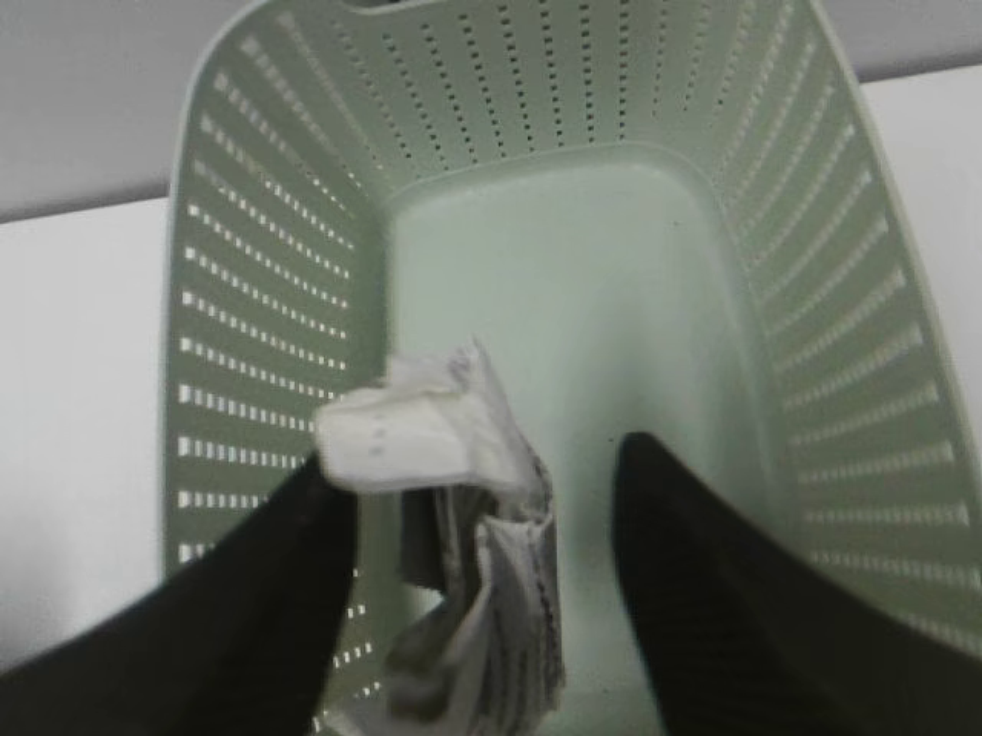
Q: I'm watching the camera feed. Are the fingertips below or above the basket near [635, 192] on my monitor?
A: In the frame, the fingertips are below the basket near [635, 192].
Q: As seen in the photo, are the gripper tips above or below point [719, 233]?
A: The gripper tips appear below point [719, 233] in the photo.
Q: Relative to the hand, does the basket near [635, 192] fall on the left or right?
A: right
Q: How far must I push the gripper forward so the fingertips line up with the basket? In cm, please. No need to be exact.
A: Estimated 12 cm.
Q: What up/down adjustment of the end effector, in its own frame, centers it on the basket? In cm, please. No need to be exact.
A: 2 cm up in the wrist view.
